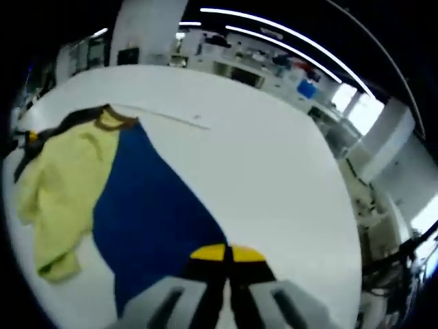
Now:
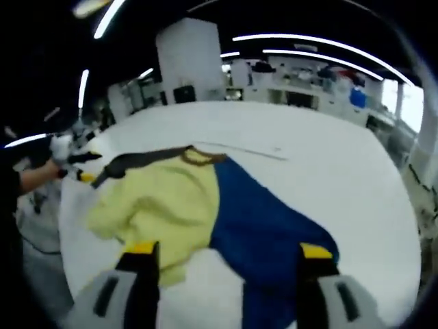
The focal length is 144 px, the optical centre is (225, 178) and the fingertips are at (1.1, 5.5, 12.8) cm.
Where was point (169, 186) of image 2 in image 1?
[72, 156]
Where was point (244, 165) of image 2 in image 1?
[150, 131]
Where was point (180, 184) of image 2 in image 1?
[82, 153]
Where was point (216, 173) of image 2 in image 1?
[118, 140]
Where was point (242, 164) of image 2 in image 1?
[148, 130]
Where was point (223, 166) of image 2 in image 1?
[130, 132]
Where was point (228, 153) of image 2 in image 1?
[140, 117]
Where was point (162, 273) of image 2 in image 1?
[54, 265]
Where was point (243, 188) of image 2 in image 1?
[140, 158]
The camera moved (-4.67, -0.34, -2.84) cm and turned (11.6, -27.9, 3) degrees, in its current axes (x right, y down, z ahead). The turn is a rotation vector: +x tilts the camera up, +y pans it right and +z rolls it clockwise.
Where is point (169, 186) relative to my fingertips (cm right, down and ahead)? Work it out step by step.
Match in image 1: (72, 156)
Lens distortion: too large to triangulate
Depth by eye ~ 28.8 cm
Right of the camera ~ -11.8 cm
Down from the camera ~ 1.8 cm
Offset = (right, down, depth) - fingertips = (-11.8, 1.8, 28.8) - (1.1, 5.5, 12.8) = (-12.9, -3.7, 16.0) cm
Between the fingers? no
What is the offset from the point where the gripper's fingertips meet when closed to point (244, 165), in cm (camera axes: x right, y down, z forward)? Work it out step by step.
Match in image 1: (150, 131)
Lens distortion: too large to triangulate
Depth by eye ~ 32.1 cm
Right of the camera ~ 4.4 cm
Down from the camera ~ -2.9 cm
Offset = (right, down, depth) - fingertips = (4.4, -2.9, 32.1) - (1.1, 5.5, 12.8) = (3.3, -8.4, 19.3) cm
Between the fingers? no
